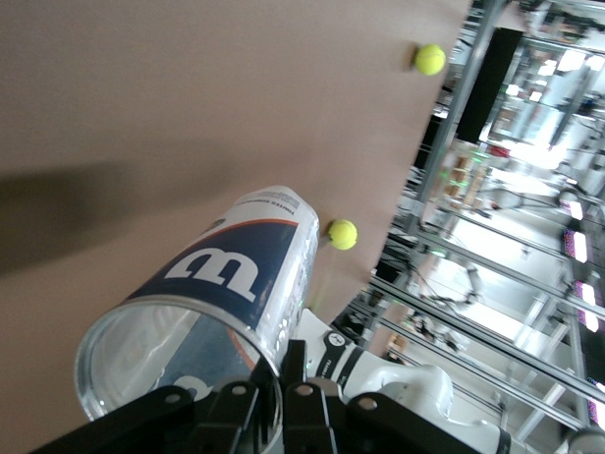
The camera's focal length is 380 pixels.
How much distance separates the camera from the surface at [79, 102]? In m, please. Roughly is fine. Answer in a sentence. It's 0.28 m away.
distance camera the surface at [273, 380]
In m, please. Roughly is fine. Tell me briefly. Looks like 0.13 m.
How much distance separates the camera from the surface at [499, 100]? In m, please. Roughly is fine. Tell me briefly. Maybe 1.70 m.
